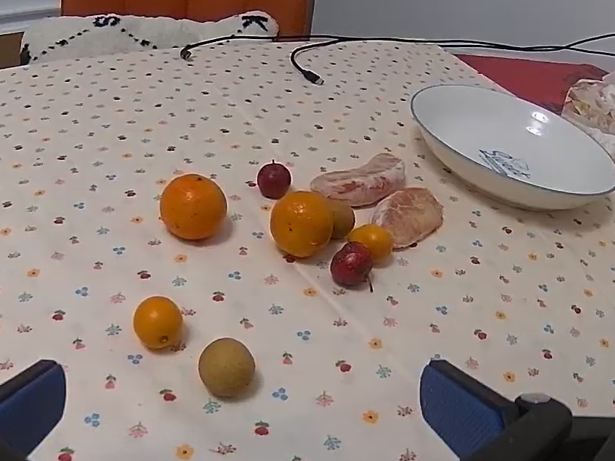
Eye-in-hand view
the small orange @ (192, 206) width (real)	0.041 m
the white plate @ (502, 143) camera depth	0.488 m
